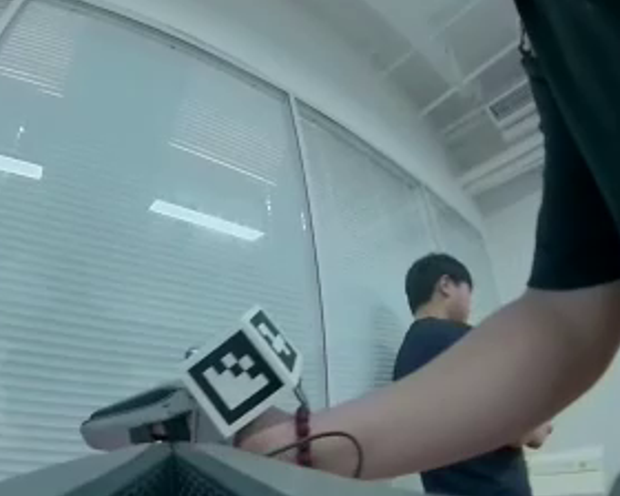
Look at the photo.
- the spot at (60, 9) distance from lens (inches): 28.2
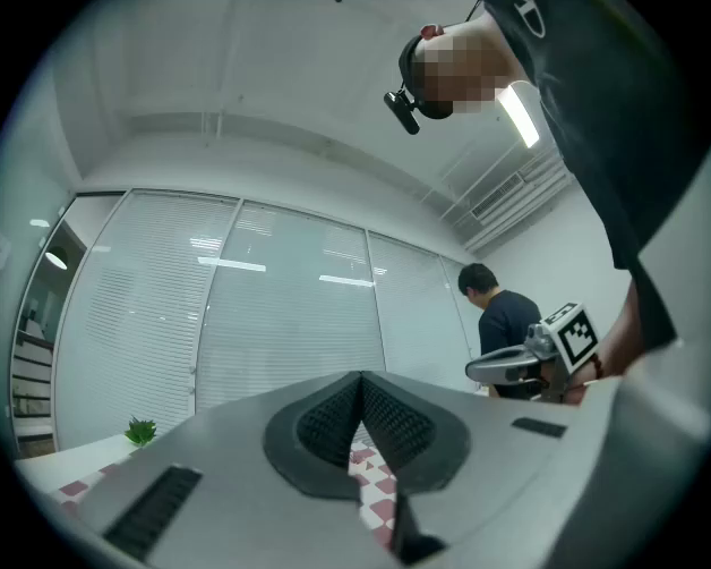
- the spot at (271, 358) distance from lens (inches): 32.7
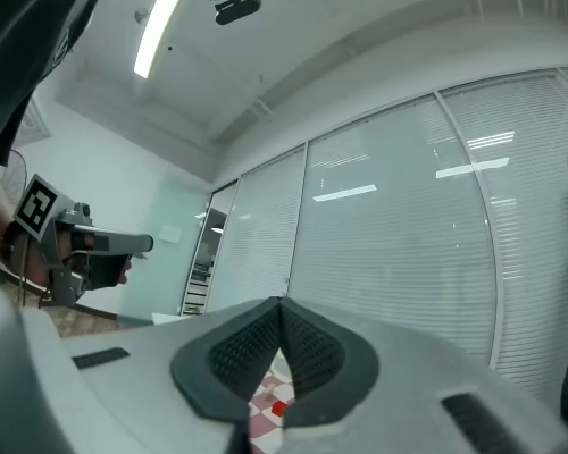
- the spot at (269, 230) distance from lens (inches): 58.1
